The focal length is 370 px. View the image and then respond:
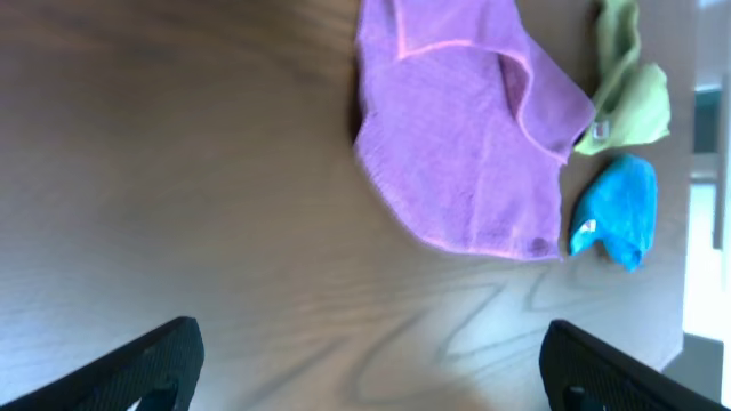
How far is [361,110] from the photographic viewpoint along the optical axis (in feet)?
0.87

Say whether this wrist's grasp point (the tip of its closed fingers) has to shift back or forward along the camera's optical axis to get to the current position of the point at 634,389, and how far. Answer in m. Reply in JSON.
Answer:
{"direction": "back", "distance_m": 0.033}

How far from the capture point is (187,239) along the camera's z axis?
0.20 m

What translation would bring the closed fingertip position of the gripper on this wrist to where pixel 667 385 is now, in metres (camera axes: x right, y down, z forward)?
(0.051, -0.004, -0.033)

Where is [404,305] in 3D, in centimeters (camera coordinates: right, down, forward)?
(3.0, 8.1, 30.3)

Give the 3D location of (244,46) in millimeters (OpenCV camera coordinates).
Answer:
(-72, -93, 215)

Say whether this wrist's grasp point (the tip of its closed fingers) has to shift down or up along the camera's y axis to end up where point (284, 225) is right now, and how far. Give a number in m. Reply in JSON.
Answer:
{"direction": "up", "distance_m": 0.021}

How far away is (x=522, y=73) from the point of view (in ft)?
1.04

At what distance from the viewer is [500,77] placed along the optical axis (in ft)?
1.14

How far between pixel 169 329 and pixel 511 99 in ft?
1.14

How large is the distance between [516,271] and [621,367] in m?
0.35

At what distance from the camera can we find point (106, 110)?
0.586 feet

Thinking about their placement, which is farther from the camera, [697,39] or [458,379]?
[697,39]

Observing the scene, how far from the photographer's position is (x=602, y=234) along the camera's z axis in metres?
0.47

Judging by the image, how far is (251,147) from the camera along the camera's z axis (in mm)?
221

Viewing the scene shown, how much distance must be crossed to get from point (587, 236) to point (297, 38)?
41.8 cm

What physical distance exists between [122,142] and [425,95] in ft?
0.70

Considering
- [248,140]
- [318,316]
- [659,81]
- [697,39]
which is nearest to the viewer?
[248,140]

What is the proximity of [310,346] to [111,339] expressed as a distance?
116 millimetres

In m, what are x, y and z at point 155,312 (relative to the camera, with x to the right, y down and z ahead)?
(-0.114, 0.057, 0.197)

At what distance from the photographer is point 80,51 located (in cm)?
17.1

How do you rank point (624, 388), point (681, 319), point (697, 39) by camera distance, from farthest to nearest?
point (681, 319) > point (697, 39) > point (624, 388)

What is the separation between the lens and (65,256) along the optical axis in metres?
0.17

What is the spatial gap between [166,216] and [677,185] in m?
0.85

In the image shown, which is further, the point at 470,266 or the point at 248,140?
the point at 470,266

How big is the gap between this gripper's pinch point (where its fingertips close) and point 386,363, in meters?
0.22

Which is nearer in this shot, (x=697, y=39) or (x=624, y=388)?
(x=624, y=388)
